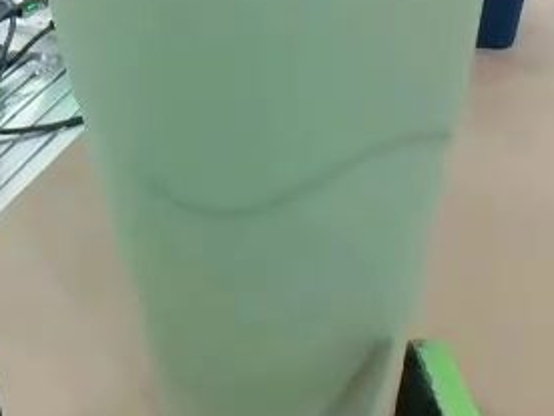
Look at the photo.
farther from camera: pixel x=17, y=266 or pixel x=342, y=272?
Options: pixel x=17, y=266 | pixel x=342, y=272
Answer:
pixel x=17, y=266
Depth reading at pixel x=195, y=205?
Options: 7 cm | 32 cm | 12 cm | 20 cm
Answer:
12 cm
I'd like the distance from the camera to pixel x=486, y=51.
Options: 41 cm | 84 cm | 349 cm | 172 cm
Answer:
41 cm
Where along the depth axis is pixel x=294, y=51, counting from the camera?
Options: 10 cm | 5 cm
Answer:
10 cm
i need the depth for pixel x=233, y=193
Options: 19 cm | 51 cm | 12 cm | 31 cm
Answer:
12 cm
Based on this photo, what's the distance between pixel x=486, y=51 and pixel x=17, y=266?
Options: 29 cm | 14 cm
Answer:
29 cm
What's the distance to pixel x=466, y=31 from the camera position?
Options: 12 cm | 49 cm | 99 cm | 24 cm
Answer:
12 cm
